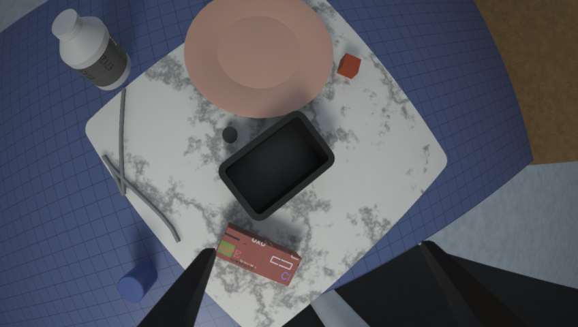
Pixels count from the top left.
> In your own frame, how far and which ways do you need to move to touch the block located at [349, 66]?
Right by 6.0 centimetres, up by 6.8 centimetres, forward by 27.3 centimetres.
> Compute the displacement from the fingertips to the box located at [257, 255] in the end-effector frame.
Left by 4.8 centimetres, down by 12.4 centimetres, forward by 15.2 centimetres.
> Determine the lateral and vertical displacement of the end effector required to align it with the bottle in the gripper's frame.
Left by 21.0 centimetres, up by 9.9 centimetres.
> Left or right of the gripper: the cylinder?
Left.
> What is the lateral distance, with direction, from the gripper tips to the tray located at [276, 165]?
Left by 3.1 centimetres.
> Are the gripper fingertips closer than 30 centimetres to the cap?
Yep.
> Quick sanity check: is the plate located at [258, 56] closer than 20 centimetres to the end effector tips?
Nope.
